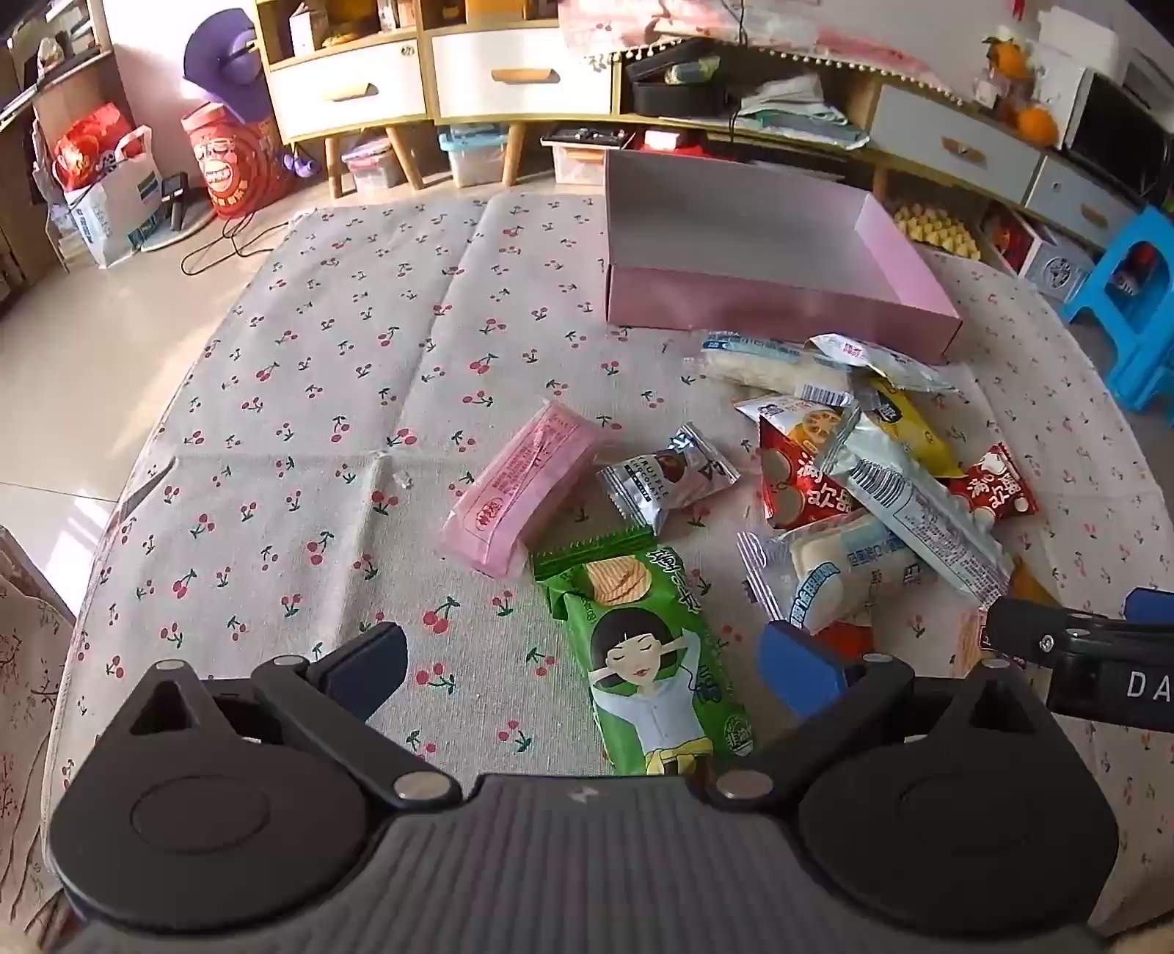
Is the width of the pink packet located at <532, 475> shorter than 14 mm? No.
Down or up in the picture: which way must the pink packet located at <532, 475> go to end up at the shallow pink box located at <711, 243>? up
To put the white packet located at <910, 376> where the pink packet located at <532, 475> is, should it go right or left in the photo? left
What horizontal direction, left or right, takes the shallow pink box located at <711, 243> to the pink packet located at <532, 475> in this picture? left
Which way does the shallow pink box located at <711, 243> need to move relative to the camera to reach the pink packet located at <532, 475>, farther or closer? closer
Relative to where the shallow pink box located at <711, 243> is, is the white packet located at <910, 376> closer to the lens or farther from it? closer
